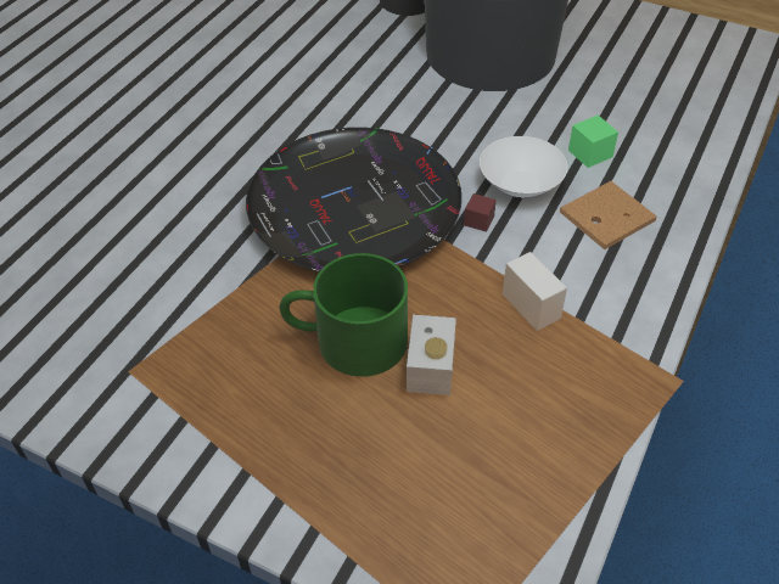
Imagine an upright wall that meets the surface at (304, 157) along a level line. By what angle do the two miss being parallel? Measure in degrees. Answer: 67
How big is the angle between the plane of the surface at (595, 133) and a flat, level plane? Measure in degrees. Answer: 1
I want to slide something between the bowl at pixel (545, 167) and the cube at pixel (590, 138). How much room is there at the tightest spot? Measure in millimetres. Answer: 38
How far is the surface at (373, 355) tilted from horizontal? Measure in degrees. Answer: 90
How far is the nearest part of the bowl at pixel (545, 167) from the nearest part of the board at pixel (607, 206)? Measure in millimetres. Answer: 24
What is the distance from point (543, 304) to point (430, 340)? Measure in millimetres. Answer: 127
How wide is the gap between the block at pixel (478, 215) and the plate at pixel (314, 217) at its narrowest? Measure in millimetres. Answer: 5
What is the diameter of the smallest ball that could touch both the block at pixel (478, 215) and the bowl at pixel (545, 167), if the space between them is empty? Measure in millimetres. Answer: 15
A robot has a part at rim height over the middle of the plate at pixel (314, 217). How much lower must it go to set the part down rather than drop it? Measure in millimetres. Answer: 18
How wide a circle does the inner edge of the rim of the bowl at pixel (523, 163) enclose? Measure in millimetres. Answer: 102
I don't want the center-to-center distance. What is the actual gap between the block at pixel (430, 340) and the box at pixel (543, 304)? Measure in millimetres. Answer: 82
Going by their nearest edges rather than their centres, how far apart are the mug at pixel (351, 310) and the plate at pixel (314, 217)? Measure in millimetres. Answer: 29
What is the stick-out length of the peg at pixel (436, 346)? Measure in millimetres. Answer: 7
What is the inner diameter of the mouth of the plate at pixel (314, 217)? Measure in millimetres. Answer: 249
